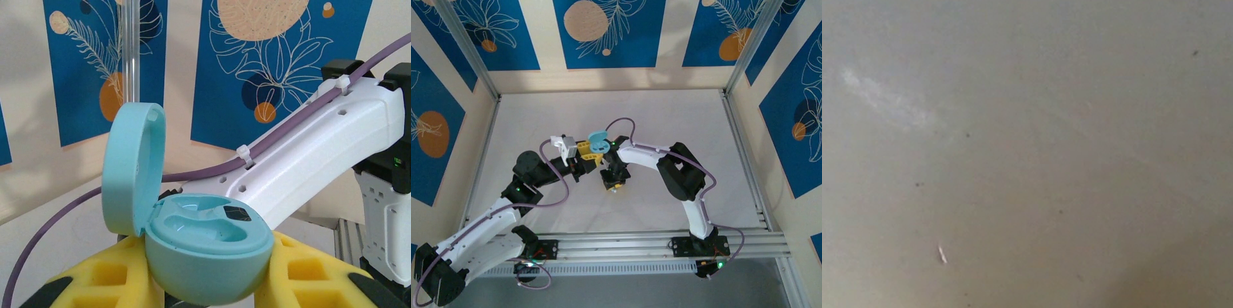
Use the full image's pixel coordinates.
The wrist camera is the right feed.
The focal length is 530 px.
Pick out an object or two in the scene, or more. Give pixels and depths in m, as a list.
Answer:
- white table (1001, 95): 0.066 m

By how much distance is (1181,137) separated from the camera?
6.4 cm

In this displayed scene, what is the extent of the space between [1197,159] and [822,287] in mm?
65

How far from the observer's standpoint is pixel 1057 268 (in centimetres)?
7.6

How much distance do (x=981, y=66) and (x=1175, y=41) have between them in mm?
23

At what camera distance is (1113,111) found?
64 mm

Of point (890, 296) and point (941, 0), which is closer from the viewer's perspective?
point (941, 0)

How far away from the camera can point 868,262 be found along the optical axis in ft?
0.272

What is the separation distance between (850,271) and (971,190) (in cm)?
2.8

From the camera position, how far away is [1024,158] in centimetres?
6.9

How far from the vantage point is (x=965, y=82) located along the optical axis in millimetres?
66

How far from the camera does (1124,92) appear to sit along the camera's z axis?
0.063 meters

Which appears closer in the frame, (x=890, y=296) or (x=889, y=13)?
(x=889, y=13)

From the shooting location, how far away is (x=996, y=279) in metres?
0.079

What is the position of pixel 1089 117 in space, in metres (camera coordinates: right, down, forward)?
(0.008, -0.004, 0.065)

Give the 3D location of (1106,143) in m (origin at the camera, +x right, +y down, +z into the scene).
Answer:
(0.010, -0.001, 0.066)

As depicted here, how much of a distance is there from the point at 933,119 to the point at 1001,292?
2.9 centimetres
